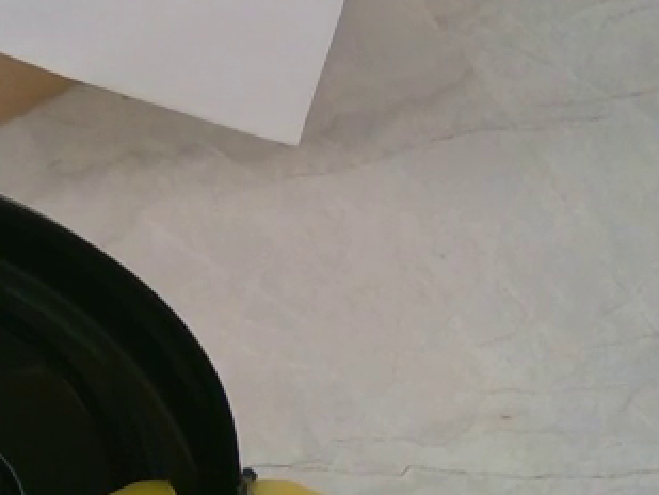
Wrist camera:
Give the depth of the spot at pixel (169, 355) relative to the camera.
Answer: Looking through the camera, the spot at pixel (169, 355) is about 0.093 m away.
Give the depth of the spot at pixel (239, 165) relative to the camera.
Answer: Looking through the camera, the spot at pixel (239, 165) is about 0.293 m away.
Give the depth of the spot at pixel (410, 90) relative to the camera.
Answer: Looking through the camera, the spot at pixel (410, 90) is about 0.304 m away.
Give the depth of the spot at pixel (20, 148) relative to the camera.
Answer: Looking through the camera, the spot at pixel (20, 148) is about 0.287 m away.
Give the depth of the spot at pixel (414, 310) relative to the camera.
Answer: Looking through the camera, the spot at pixel (414, 310) is about 0.290 m away.
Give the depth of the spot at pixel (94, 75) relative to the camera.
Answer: Looking through the camera, the spot at pixel (94, 75) is about 0.233 m away.
